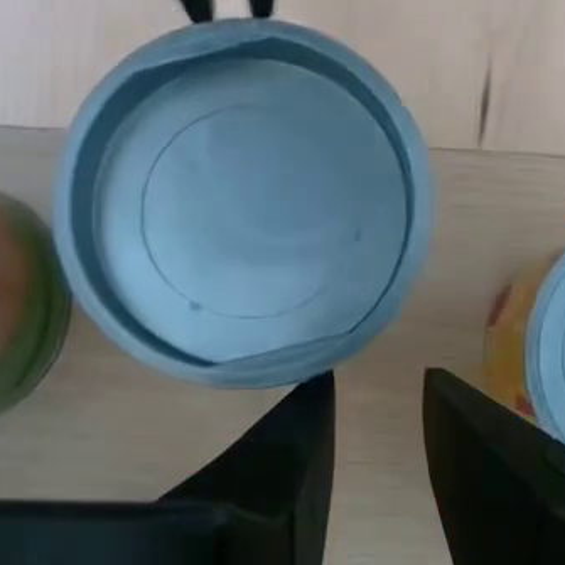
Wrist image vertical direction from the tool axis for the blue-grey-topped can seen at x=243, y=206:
Up.
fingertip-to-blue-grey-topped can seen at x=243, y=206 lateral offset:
Left: 1 inch.
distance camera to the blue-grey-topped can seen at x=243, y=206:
4 inches.
